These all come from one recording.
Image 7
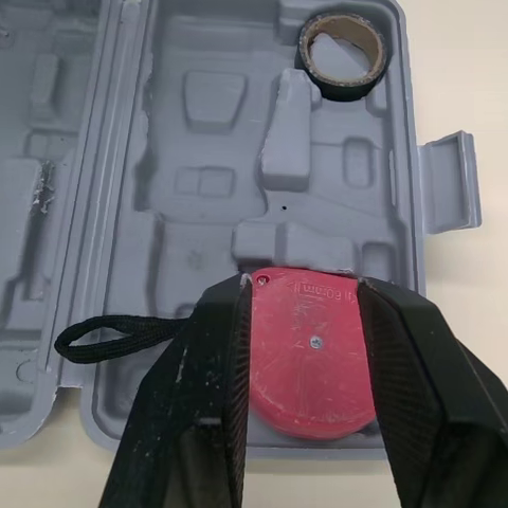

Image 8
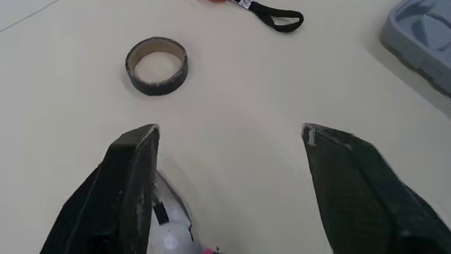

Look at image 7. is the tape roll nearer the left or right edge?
right
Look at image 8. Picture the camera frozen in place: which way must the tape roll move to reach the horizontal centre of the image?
right
